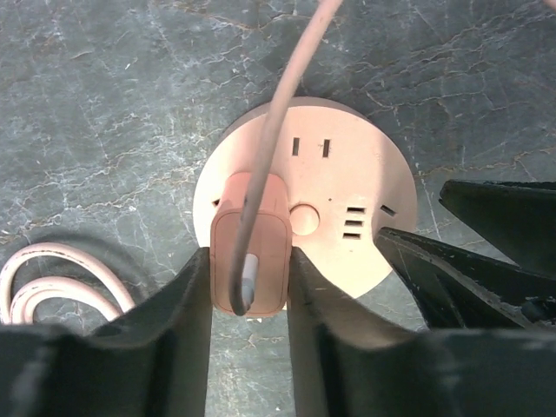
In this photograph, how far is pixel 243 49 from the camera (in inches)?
6.74

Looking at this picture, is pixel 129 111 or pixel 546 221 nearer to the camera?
pixel 546 221

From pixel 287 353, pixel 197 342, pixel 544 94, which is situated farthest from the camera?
pixel 287 353

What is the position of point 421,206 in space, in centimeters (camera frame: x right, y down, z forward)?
(7.4, -0.1, 19.9)

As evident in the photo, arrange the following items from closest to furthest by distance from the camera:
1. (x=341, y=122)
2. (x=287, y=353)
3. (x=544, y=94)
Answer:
1. (x=341, y=122)
2. (x=544, y=94)
3. (x=287, y=353)

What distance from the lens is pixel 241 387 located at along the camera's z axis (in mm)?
248

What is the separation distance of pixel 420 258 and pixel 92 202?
0.544 feet

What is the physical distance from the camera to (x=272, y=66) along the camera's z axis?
0.174 metres

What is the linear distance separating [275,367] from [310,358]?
16.6 cm

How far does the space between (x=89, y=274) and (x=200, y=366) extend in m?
0.142

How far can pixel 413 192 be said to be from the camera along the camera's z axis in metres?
0.168

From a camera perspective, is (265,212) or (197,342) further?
(265,212)

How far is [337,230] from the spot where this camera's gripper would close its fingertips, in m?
0.046

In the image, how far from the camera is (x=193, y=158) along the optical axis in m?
0.190

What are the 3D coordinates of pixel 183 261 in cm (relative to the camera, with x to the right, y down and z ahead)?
(-5.4, 3.1, 21.2)

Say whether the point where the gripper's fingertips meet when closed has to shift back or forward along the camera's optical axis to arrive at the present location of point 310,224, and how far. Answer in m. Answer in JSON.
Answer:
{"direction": "forward", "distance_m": 0.020}

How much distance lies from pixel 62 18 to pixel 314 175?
0.136 meters

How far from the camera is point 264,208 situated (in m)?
0.125

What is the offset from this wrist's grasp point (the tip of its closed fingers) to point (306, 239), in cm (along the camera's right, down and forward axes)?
(2.4, -0.5, 2.5)

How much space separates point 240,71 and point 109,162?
0.082 meters

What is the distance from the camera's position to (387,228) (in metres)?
0.168

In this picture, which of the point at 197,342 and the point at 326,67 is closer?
the point at 197,342

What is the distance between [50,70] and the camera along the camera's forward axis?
0.174 m

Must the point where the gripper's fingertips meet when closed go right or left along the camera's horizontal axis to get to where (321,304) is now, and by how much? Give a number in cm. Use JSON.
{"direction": "right", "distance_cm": 2.1}

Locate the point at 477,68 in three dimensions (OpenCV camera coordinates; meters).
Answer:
(0.090, -0.063, 0.175)

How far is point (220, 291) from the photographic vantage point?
0.131 metres

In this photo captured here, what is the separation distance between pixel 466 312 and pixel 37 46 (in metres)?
0.212
